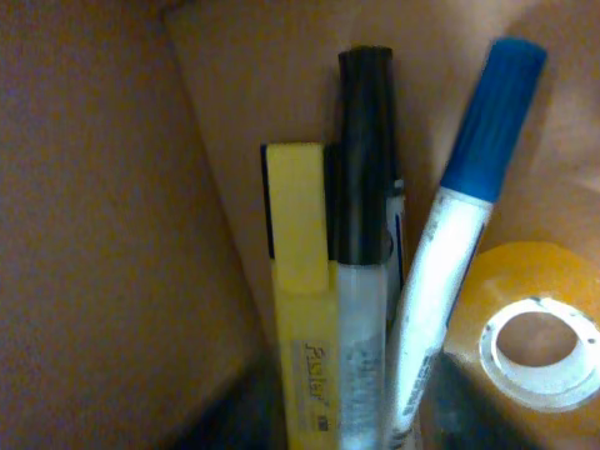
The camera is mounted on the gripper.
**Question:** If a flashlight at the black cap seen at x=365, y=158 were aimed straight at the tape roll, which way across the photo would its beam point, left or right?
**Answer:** right

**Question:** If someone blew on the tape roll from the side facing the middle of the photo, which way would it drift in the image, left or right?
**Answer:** right

